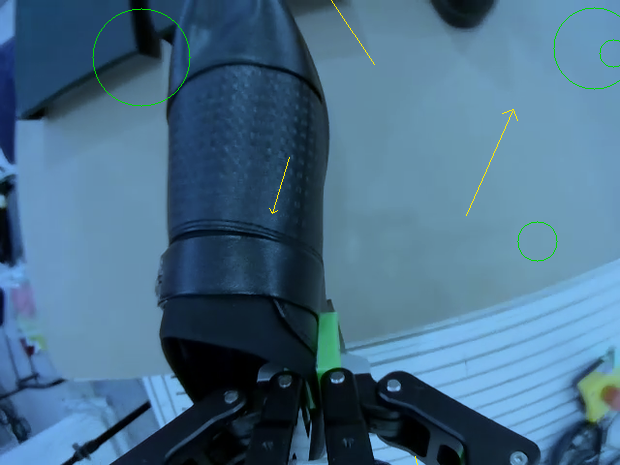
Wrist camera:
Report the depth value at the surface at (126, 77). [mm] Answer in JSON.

{"result_mm": 383}

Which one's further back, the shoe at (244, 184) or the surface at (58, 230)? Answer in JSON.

{"result": "surface at (58, 230)"}

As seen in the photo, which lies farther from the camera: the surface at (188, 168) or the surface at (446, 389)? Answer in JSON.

{"result": "surface at (446, 389)"}

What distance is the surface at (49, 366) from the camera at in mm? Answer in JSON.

{"result_mm": 1389}

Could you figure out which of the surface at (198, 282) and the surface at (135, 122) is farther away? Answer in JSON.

{"result": "surface at (135, 122)"}

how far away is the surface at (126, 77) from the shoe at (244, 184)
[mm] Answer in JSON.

{"result_mm": 391}

